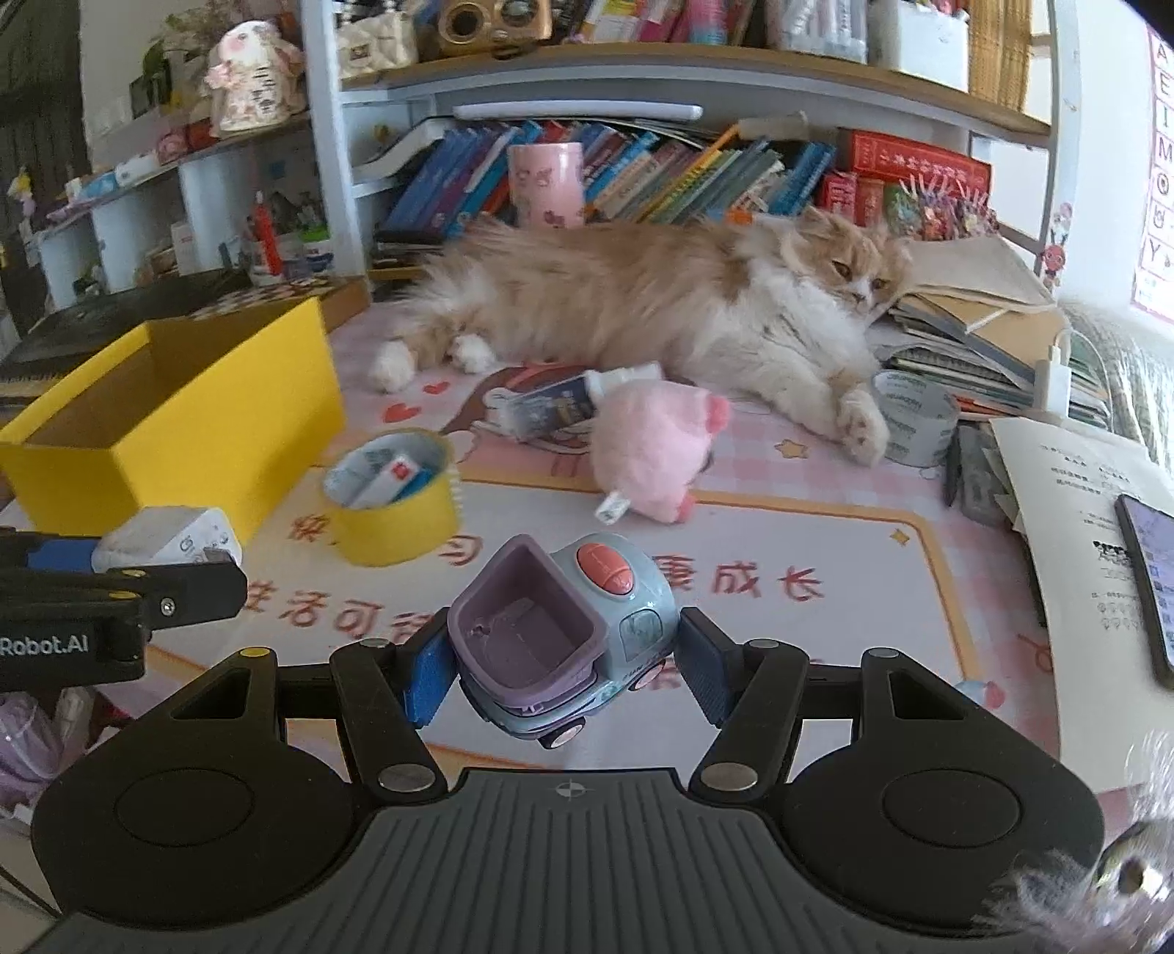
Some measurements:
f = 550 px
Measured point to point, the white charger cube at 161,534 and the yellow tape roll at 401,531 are 15.3 centimeters apart.
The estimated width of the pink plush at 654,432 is 6.7 centimeters.
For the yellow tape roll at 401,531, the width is 7.9 centimeters.
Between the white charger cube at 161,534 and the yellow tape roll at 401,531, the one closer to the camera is the white charger cube.
